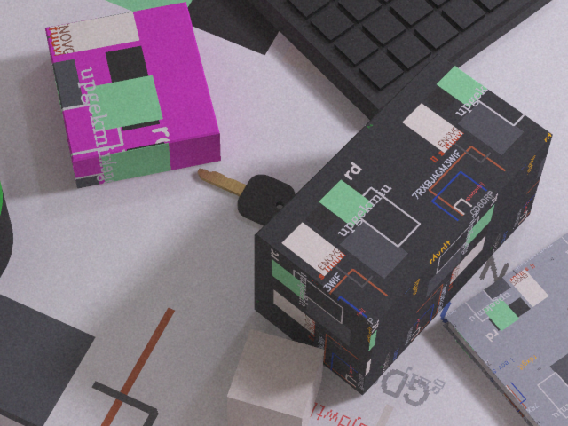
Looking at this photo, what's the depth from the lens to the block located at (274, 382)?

74.6cm

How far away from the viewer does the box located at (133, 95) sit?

82.8cm

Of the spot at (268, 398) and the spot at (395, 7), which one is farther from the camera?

the spot at (395, 7)

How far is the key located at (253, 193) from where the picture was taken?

82.9cm

